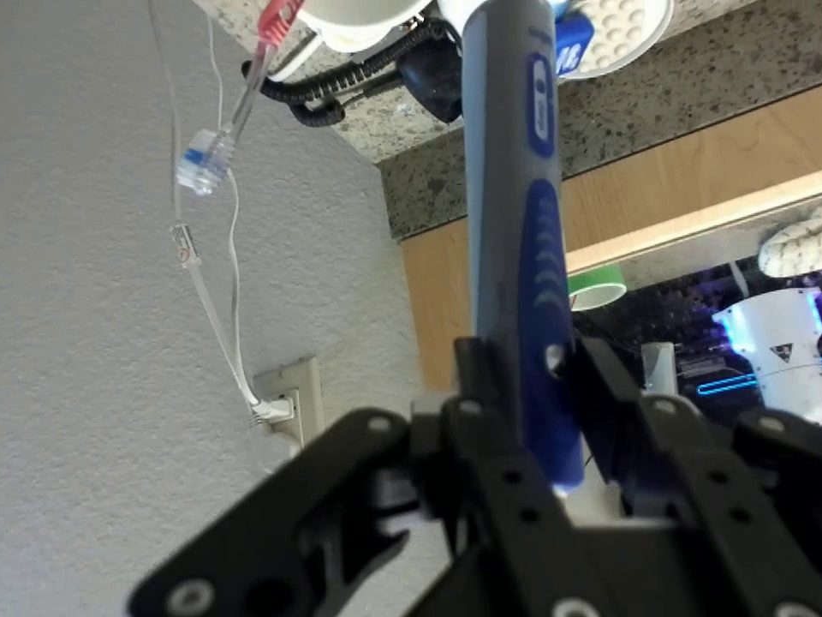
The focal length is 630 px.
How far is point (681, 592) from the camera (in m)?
0.083
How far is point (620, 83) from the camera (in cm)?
46.8
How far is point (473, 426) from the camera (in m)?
0.120
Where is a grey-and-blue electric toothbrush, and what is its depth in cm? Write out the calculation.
Location: (506, 188)
Edge pixels: (470, 249), (563, 243)
Apparent size = √((563 − 470)² + (249 − 243)²) = 93 px
Physical size ≈ 2.4 cm
Distance = focal length × physical size ÷ apparent size = 630 × 2.4 ÷ 93 = 16.3 cm
